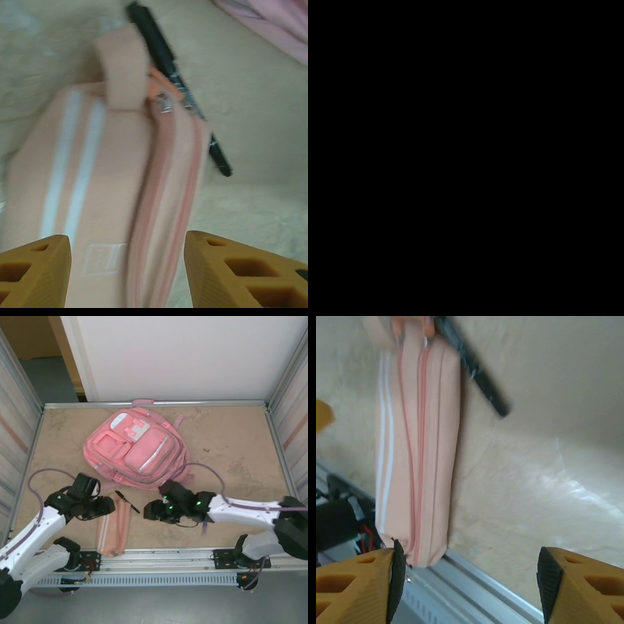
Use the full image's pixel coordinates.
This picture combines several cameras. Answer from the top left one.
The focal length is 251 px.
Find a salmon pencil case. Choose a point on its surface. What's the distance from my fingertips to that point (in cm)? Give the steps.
Where the fingertips would meet: at (125, 243), depth ≈ 9.4 cm
Salmon pencil case: at (106, 192), depth ≈ 16.3 cm
Ahead = object depth - fingertip depth = 16.3 - 9.4 = 6.9 cm
Right of the fingertips ≈ -1.1 cm
Down from the fingertips ≈ -0.8 cm
Distance = sqrt(ahead^2 + right^2 + down^2) = sqrt(6.9^2 + (-1.1)^2 + (-0.8)^2) = 7.0 cm
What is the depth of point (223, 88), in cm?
18.4
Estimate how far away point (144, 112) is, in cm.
14.9
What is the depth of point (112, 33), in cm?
13.0
